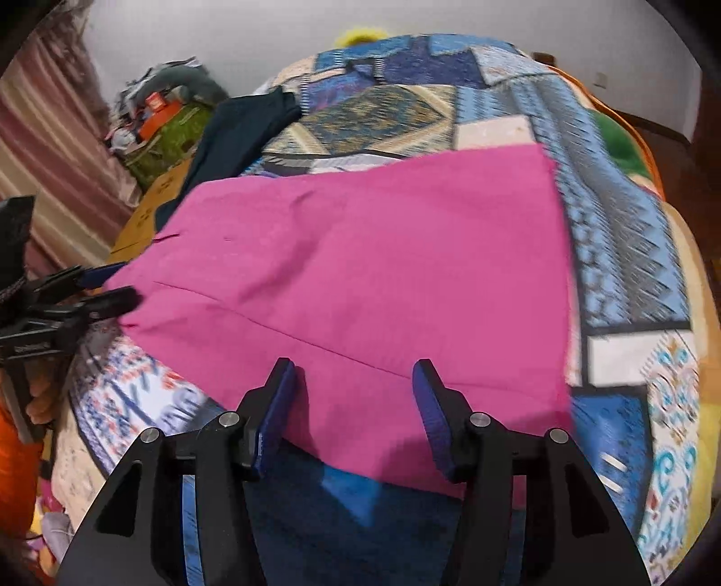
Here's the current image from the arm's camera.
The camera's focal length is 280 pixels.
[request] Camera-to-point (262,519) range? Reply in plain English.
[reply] Looks like 2.9 inches.
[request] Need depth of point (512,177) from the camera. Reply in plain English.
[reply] Roughly 6.7 inches.
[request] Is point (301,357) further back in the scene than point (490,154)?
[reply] nope
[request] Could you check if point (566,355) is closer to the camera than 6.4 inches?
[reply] yep
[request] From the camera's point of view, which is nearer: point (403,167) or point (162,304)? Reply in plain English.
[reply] The closer one is point (162,304).
